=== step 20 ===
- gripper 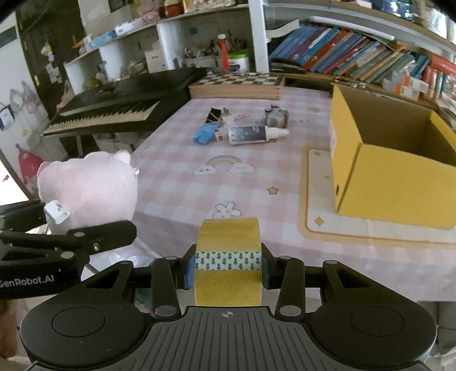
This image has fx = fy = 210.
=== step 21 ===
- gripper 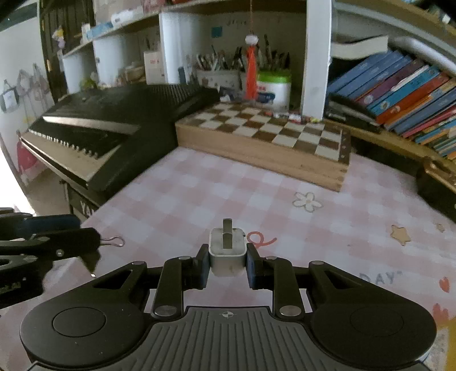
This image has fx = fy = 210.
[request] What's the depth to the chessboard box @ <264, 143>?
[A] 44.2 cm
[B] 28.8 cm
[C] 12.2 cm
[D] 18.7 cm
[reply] [B]
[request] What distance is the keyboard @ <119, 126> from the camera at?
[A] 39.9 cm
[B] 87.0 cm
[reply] [A]
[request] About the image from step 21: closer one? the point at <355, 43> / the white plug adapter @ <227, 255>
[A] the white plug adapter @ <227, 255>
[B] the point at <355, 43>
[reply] [A]
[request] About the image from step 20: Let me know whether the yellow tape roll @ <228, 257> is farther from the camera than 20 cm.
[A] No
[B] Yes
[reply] [A]
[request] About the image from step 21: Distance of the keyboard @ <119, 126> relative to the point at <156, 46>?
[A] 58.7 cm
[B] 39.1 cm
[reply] [A]
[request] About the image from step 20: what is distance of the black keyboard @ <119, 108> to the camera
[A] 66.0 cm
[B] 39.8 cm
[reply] [A]
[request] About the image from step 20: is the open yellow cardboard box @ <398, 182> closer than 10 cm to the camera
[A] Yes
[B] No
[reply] [B]
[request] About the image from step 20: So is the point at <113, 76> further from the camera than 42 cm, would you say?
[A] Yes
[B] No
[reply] [A]
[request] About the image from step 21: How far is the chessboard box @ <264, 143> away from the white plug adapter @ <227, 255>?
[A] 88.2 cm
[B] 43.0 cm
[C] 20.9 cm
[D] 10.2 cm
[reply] [C]
